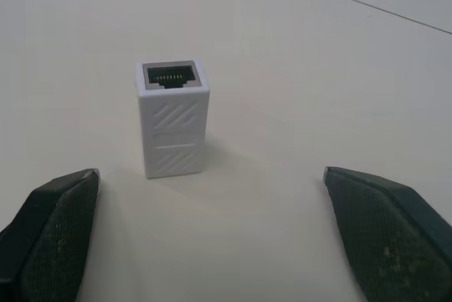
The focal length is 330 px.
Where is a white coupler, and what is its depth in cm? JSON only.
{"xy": [172, 118], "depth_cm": 9.3}
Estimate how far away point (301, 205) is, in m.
0.10
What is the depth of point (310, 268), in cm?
9.0
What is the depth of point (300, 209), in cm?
10.2
